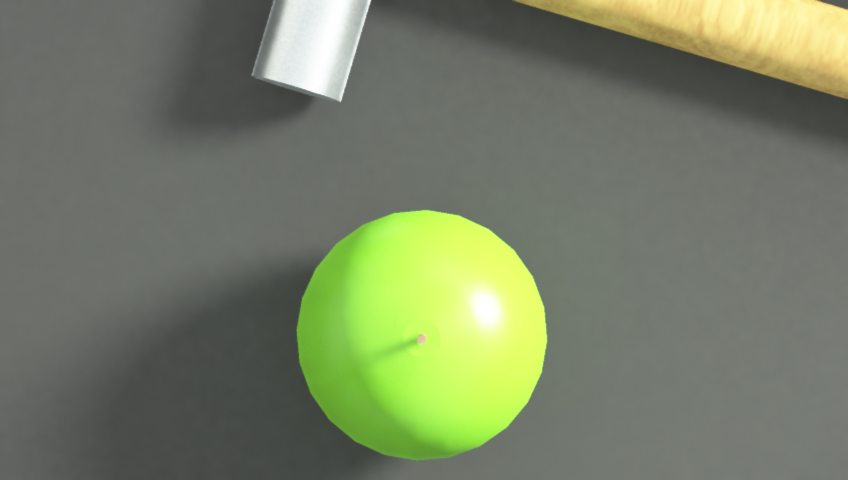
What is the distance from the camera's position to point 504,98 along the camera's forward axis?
773 mm

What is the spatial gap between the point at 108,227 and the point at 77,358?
1.57 inches

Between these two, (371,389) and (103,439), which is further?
(103,439)

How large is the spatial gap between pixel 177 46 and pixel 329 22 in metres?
0.05

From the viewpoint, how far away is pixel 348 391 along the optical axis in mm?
716

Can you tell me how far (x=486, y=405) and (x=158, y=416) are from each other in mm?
111

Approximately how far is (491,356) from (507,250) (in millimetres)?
35

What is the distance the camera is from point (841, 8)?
29.86 inches

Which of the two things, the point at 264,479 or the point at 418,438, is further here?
the point at 264,479

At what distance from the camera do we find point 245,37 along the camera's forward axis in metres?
0.77

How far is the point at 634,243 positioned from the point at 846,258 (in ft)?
0.21

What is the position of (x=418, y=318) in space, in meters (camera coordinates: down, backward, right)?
(0.021, -0.708, -0.001)

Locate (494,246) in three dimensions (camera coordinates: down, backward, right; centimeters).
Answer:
(0.2, -72.6, 2.0)

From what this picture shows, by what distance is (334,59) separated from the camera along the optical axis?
750 mm

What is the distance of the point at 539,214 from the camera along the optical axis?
0.77 m

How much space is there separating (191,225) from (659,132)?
0.463ft

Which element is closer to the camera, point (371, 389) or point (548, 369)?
point (371, 389)

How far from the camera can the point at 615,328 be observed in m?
0.77

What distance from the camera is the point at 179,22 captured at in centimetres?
77.3

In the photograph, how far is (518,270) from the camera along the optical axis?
727 millimetres

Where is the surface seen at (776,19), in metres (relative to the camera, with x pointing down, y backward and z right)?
(-0.063, -0.748, 0.101)
